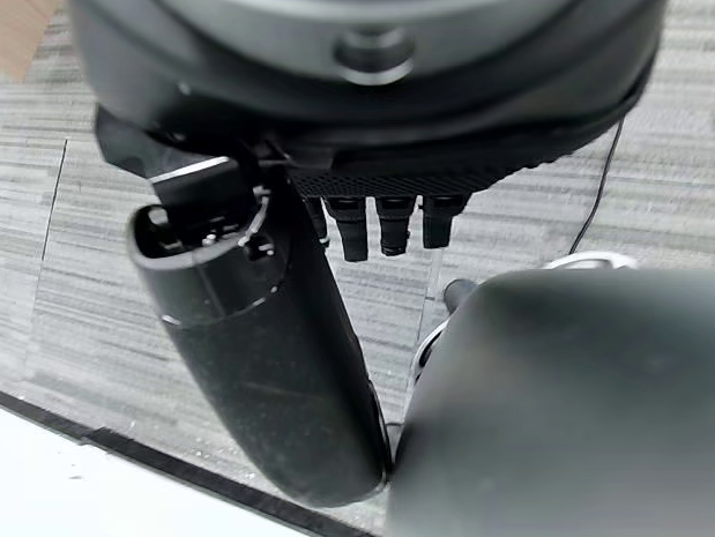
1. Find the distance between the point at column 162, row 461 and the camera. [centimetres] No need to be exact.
65 cm
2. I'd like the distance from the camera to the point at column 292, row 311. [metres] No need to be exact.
0.07 m
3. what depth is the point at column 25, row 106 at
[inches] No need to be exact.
34 in
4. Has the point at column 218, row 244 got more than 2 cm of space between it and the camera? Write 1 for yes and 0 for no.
1
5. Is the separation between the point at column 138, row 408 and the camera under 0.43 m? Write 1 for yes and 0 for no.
0
